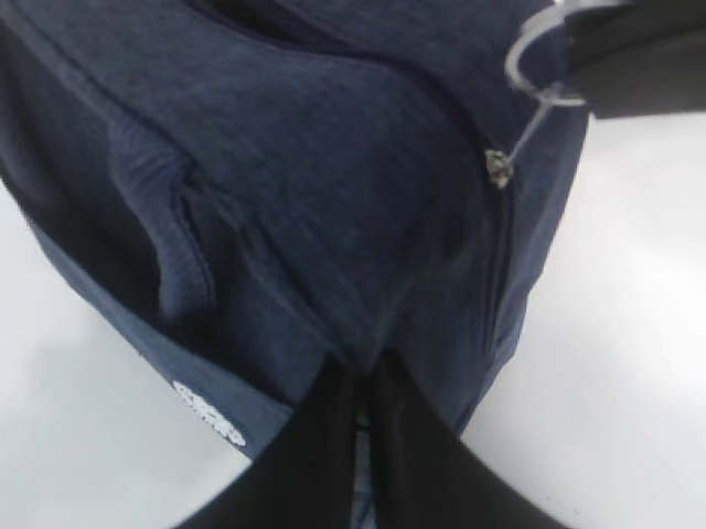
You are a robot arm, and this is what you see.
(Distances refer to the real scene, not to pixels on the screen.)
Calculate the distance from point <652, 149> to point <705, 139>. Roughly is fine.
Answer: approx. 27 mm
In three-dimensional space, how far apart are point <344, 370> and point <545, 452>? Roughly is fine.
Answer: approx. 141 mm
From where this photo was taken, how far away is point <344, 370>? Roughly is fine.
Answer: approx. 104 mm
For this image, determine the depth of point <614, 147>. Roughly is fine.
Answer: approx. 281 mm
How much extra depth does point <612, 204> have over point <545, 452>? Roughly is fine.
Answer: approx. 54 mm
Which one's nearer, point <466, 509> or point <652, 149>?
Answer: point <466, 509>
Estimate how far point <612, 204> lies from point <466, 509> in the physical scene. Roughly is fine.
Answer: approx. 235 mm
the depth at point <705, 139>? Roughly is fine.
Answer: approx. 276 mm
